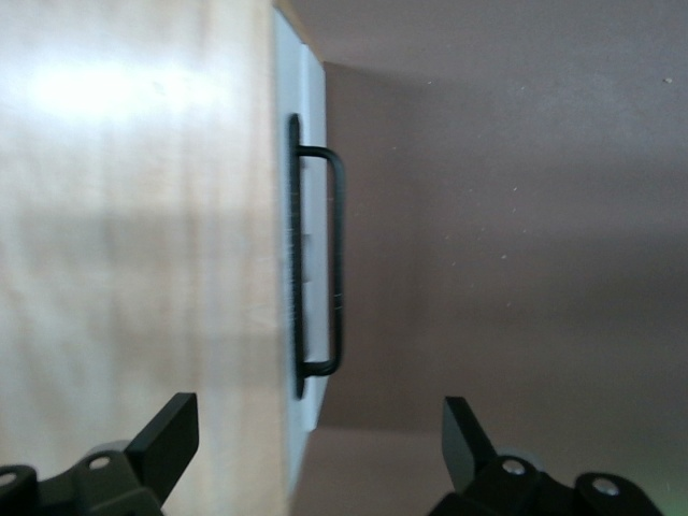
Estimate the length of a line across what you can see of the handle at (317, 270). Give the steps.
Actual span ≈ 16.1 cm
Endpoints: (316, 146), (318, 375)
Span in pixels = √((318 - 316)² + (375 - 146)²) = 229 px
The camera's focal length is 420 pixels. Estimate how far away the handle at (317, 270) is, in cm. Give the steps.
Depth = focal length × actual span / span in pixels = 420 × 16.1 / 229 = 29.5 cm
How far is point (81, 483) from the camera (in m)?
0.097
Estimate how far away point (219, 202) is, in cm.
23.5
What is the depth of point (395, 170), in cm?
42.7
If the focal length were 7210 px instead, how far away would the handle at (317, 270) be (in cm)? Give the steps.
Depth = focal length × actual span / span in pixels = 7210 × 16.1 / 229 = 506.9 cm
